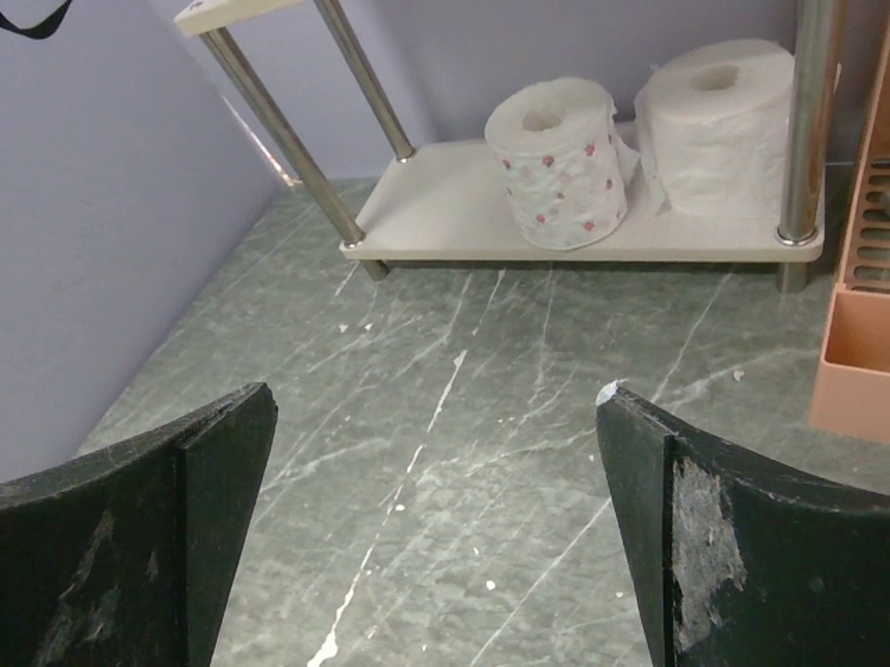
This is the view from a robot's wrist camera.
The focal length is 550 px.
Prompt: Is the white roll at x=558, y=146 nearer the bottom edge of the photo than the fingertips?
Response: No.

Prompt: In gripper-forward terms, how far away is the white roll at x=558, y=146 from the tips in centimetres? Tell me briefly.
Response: About 31.1 cm along the axis.

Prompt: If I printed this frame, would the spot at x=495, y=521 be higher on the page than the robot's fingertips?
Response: No.

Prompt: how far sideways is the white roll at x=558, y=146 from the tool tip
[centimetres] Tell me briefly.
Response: Roughly 8.5 cm right.

